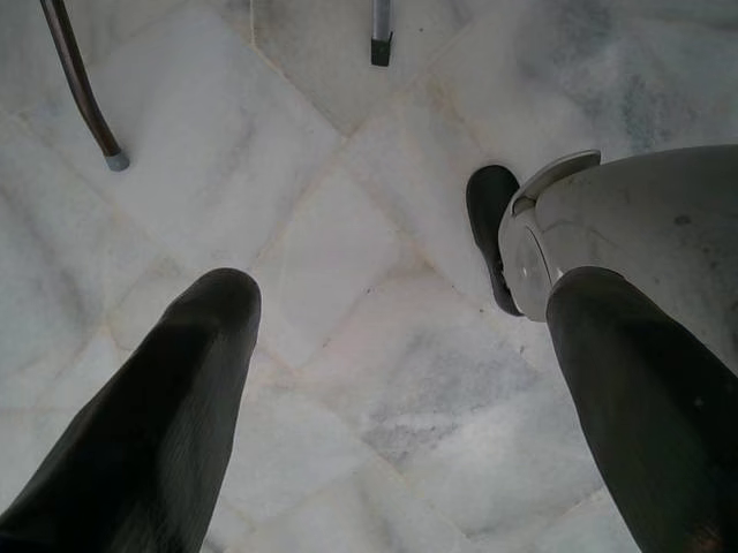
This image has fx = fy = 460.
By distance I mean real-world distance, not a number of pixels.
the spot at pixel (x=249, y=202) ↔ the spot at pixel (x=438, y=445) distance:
41.7cm
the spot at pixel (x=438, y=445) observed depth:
63.5cm
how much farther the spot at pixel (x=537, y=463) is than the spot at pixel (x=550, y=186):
38.7cm
